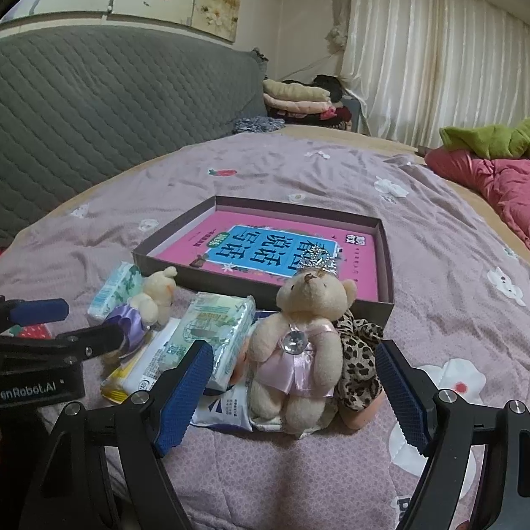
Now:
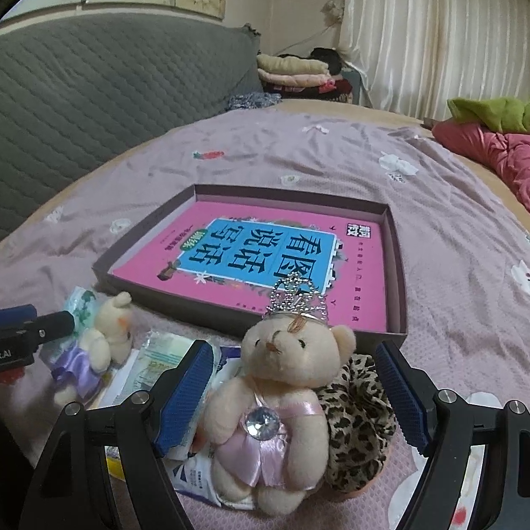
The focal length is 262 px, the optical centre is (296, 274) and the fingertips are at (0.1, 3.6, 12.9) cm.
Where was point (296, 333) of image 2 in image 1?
[321, 277]
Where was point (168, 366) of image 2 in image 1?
[217, 314]
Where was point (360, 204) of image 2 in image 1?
[357, 218]
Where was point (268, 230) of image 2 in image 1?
[281, 236]
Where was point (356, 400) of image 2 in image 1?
[359, 336]
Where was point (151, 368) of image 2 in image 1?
[200, 317]
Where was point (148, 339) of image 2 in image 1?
[196, 299]
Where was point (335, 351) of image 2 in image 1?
[344, 295]
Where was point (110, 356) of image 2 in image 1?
[158, 314]
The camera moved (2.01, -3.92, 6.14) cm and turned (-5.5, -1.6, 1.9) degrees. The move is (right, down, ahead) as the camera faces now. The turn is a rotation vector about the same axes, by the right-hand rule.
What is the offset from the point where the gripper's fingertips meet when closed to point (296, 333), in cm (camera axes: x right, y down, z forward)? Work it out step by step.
Match in image 1: (321, 277)
Lens distortion: small
Corrected for the turn = (321, 277) rotated by (5.5, 1.6, -1.9) degrees = (328, 251)
Disparity in y = 251 - 333 = -82 px
Pixels from centre = 251 - 274 = -23 px
Depth = (focal length * move down - pixels from centre * move ahead) / disparity = (262 * (-3.92) - (-23) * 6.14) / (-82) = (-1027.04 - (-141.22)) / (-82) = -885.82 / (-82) = 10.8 cm
Right of the camera = (x - centre x) * depth / focal length = (296 - 296) * 10.8 / 262 = 0.0 cm
Down from the camera = (y - centre y) * depth / focal length = (333 - 274) * 10.8 / 262 = 2.4 cm
From the fingertips = (right, down, depth) - fingertips = (0.0, 2.4, 10.8) - (0.1, 3.6, 12.9) = (-0.1, -1.2, -2.1) cm
Is that point where the fingertips would close? maybe
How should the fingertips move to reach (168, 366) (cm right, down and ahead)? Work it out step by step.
Match in image 1: (217, 314)
Lens distortion: too large to triangulate
Depth: about 13.0 cm
Right of the camera: about -7.3 cm
Down from the camera: about 5.3 cm
From the fingertips = (right, down, depth) - fingertips = (-7.3, 5.3, 13.0) - (0.1, 3.6, 12.9) = (-7.4, 1.7, 0.1) cm
Is that point where the fingertips would close? no
